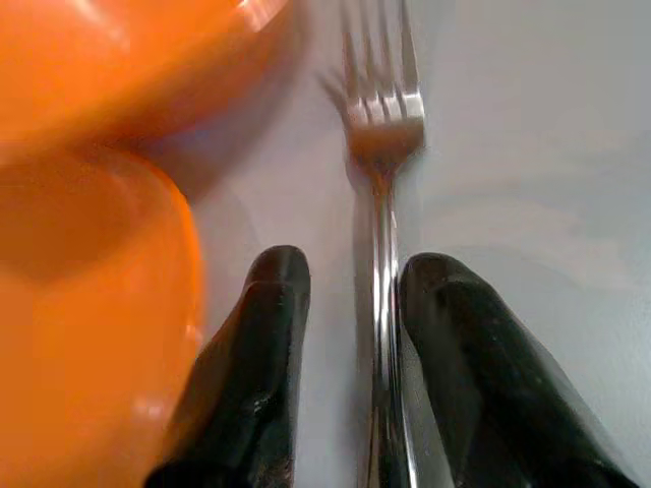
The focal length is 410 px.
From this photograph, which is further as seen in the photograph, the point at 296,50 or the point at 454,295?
the point at 296,50

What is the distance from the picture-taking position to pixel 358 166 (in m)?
0.126

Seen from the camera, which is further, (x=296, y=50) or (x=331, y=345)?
(x=296, y=50)

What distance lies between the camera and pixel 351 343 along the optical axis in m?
0.101

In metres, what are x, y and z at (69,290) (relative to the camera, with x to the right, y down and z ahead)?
(-0.082, 0.016, 0.131)

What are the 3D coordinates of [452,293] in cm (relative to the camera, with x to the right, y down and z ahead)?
(2.4, 1.0, 7.8)

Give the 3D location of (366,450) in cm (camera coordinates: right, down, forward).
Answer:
(0.9, 4.7, 9.1)

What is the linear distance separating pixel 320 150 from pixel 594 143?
0.076 m

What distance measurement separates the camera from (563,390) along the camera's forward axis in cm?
5.9

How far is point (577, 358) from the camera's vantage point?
0.093 m

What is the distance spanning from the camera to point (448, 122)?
120 mm

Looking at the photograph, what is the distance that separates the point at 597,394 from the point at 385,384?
0.046 meters

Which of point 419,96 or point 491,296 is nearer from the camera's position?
point 491,296

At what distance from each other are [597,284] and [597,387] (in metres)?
0.024

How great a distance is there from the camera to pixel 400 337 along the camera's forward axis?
0.104m

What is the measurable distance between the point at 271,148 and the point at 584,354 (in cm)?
10.5

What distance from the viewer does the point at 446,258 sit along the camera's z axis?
0.098m

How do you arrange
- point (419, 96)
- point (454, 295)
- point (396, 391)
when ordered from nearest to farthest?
point (454, 295) → point (396, 391) → point (419, 96)

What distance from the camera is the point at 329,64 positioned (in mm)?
140

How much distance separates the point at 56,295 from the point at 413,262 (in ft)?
0.372

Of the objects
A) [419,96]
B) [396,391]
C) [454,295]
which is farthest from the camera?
[419,96]

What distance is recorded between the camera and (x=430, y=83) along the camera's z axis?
126 mm

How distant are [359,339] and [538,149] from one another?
71 millimetres
